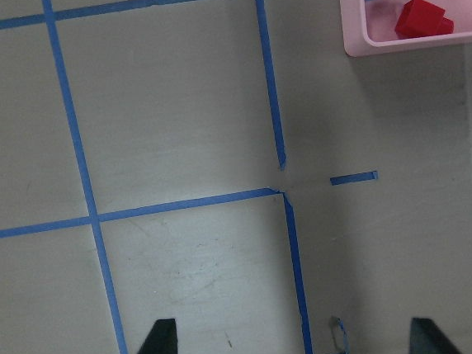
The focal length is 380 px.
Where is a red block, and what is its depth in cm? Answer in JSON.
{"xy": [422, 20], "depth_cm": 42.5}
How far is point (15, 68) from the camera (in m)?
0.45
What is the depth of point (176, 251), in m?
0.49
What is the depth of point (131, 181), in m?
0.47
